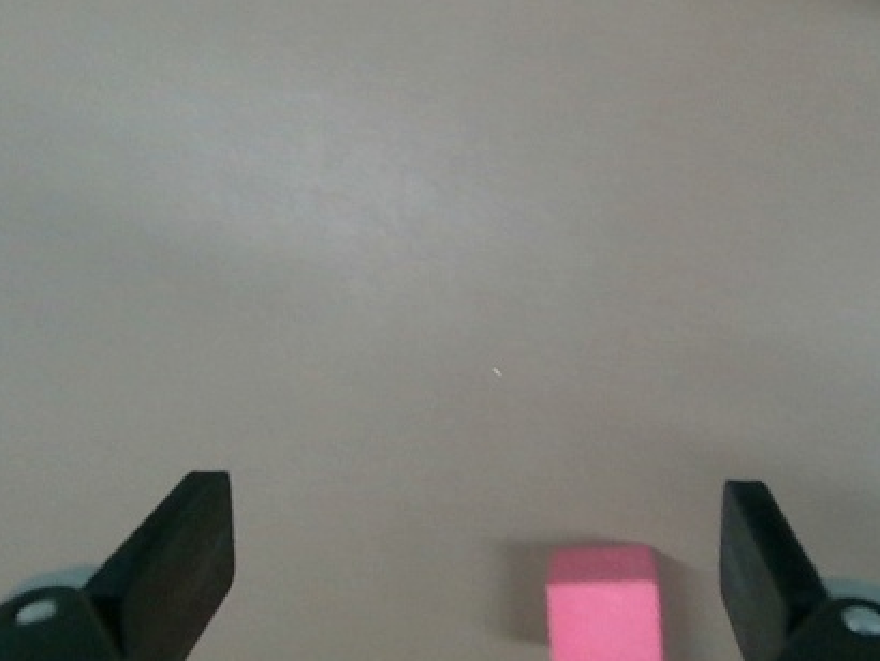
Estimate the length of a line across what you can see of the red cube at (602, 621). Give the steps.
Real size: about 6.1 cm
Endpoints: (549, 624), (662, 618)
Size in the image = sqrt((662 - 549)^2 + (624 - 618)^2) = 113 px
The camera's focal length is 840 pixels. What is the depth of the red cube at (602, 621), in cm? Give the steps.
Depth = focal length * real size / size in the image = 840 * 6.1 / 113 = 45.3 cm
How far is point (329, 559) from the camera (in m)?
0.524
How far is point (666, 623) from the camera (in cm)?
50.1
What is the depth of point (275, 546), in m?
0.528
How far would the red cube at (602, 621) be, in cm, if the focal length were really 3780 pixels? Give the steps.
Depth = focal length * real size / size in the image = 3780 * 6.1 / 113 = 204.1 cm
